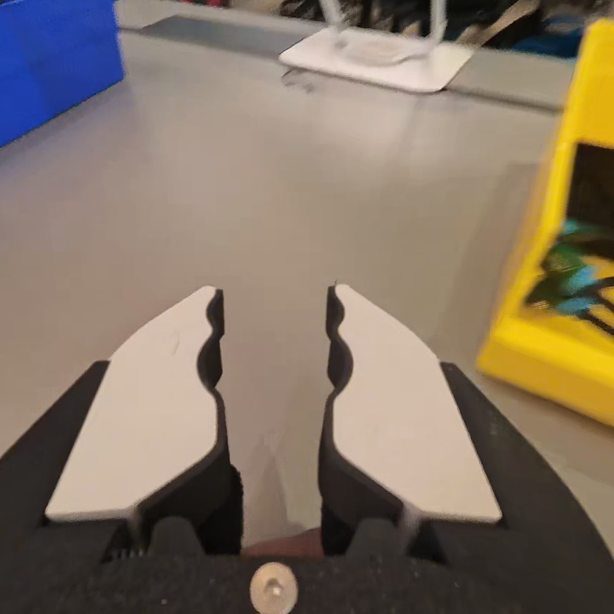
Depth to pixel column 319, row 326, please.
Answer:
24.7 centimeters
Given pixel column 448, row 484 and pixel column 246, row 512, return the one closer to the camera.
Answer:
pixel column 448, row 484
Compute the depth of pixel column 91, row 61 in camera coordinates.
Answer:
43.7 centimeters
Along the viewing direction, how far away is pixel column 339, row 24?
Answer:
56.8 centimeters
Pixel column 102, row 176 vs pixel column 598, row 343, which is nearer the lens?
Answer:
pixel column 598, row 343
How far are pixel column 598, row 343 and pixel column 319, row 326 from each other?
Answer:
16.4 centimeters
